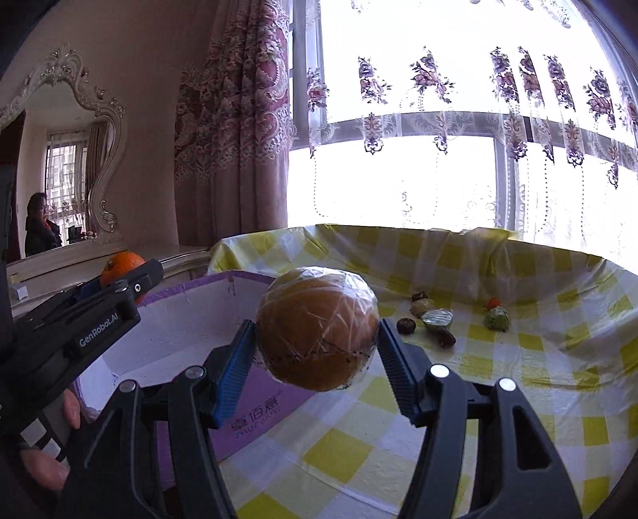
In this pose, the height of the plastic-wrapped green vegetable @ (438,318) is 0.04m.
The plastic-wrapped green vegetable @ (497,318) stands 0.03m high.
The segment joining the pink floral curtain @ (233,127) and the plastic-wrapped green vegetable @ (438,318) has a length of 0.70m.
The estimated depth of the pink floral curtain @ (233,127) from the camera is 0.60m.
